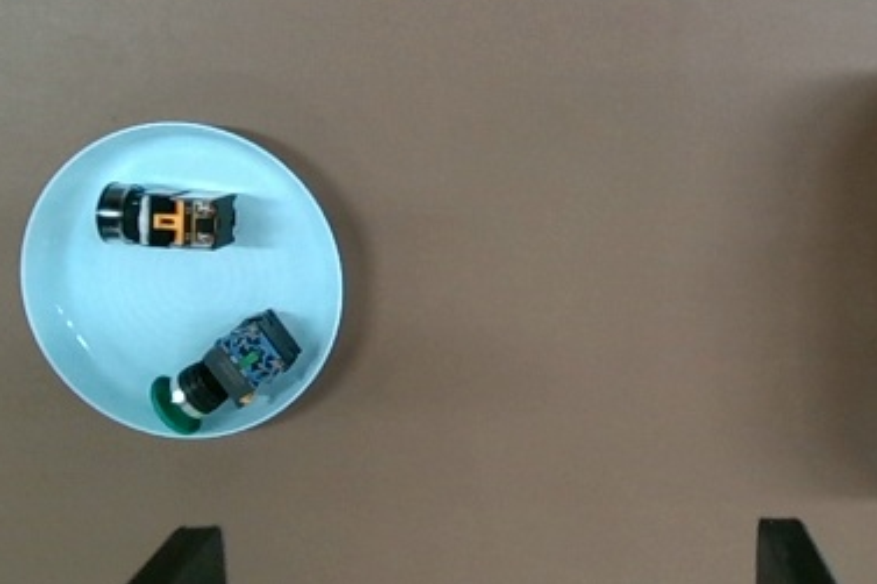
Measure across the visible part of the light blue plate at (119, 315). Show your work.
True size ≈ 18.4 cm
Edges: (22, 281), (340, 281)
Size in pixels = 340 - 22 = 318 px
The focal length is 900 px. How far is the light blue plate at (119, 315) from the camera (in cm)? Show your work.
Distance from the camera = focal length · true size / size in pixels = 900 · 18.4 / 318 = 52.1 cm
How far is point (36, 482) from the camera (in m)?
0.55
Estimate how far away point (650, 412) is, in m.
0.54
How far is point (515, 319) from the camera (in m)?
0.53
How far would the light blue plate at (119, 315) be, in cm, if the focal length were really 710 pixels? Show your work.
Distance from the camera = focal length · true size / size in pixels = 710 · 18.4 / 318 = 41.1 cm
